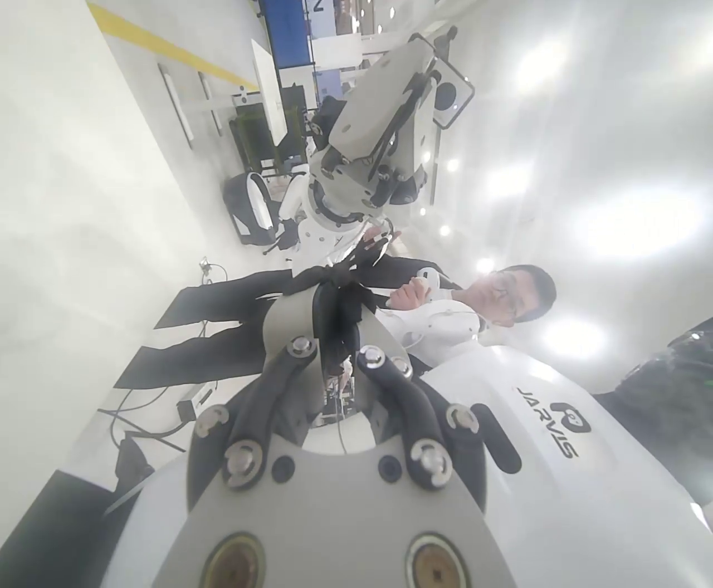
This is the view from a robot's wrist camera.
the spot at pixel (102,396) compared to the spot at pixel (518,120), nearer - The spot at pixel (102,396)
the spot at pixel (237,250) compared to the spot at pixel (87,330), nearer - The spot at pixel (87,330)
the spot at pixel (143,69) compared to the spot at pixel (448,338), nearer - The spot at pixel (448,338)
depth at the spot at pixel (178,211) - 568 millimetres
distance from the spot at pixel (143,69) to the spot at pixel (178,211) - 1677 millimetres
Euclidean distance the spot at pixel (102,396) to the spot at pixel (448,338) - 541 millimetres
